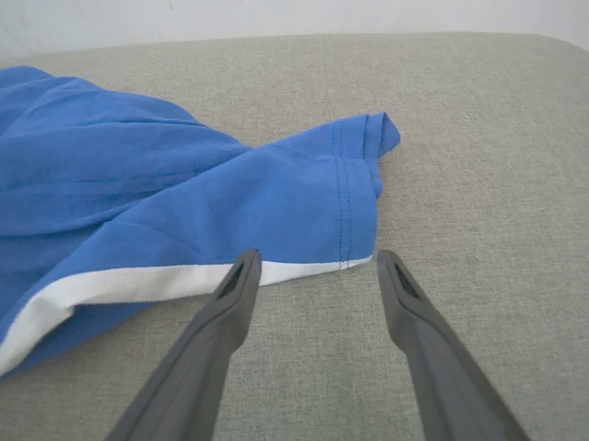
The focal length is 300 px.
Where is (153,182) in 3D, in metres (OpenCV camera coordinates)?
(-0.068, -0.019, 0.153)

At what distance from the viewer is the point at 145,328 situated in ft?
0.52

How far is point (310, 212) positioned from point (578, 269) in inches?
6.30

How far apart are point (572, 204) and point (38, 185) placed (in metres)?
0.30

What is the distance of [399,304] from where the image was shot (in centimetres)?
8.3

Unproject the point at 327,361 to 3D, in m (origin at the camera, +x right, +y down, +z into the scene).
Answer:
(0.016, 0.068, 0.145)

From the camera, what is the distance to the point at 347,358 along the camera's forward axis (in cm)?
14.5

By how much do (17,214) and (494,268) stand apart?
0.24 m

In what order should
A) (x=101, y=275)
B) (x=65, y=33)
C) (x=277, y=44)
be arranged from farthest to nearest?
(x=65, y=33) > (x=277, y=44) > (x=101, y=275)

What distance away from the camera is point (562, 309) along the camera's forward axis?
0.15m

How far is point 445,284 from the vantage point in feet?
0.52

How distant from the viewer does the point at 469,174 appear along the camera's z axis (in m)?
0.20

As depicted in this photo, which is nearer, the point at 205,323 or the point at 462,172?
the point at 205,323

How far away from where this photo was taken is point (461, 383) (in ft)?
0.19

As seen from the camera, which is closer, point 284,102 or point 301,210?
point 301,210

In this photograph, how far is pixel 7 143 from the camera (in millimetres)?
136

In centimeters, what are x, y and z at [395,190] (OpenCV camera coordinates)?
(6.5, -1.9, 19.3)

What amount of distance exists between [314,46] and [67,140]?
0.870ft

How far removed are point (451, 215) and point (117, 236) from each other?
178 mm

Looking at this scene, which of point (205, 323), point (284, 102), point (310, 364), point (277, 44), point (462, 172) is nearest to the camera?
point (205, 323)

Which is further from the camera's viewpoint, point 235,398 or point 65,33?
point 65,33

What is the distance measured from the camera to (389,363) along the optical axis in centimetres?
14.3

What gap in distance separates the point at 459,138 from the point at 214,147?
0.18 meters
